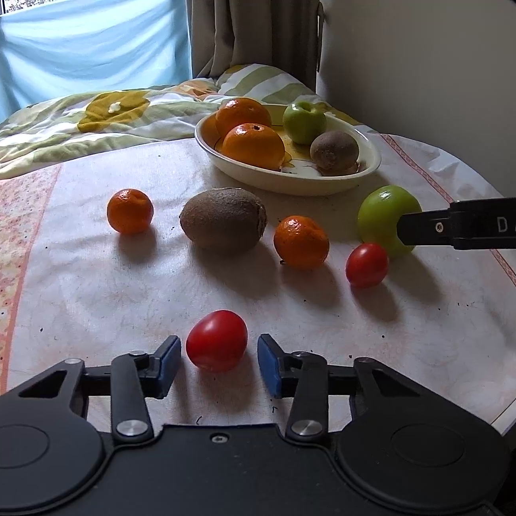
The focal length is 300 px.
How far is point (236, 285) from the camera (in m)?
0.199
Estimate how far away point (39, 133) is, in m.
0.821
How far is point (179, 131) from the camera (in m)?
0.746
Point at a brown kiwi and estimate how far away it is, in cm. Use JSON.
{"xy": [225, 221], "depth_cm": 19.1}
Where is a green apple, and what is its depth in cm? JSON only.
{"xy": [304, 120], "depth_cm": 29.2}
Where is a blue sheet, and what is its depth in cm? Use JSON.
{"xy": [29, 56], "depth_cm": 93.5}
